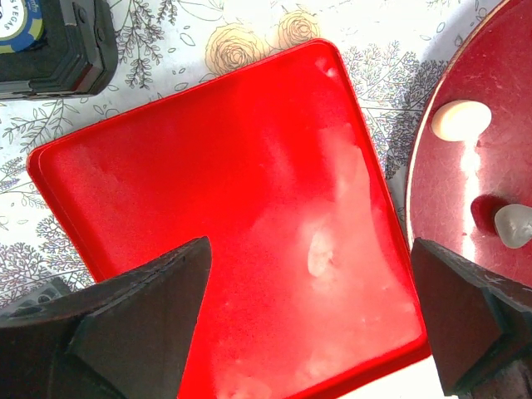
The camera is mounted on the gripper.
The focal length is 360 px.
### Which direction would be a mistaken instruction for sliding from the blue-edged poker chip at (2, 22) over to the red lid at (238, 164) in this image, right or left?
Left.

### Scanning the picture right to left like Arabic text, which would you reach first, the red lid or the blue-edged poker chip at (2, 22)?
The red lid.

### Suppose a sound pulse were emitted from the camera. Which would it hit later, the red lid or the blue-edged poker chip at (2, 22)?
The red lid.

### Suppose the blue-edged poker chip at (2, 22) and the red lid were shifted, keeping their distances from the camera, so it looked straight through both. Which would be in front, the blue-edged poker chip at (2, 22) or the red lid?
The blue-edged poker chip.

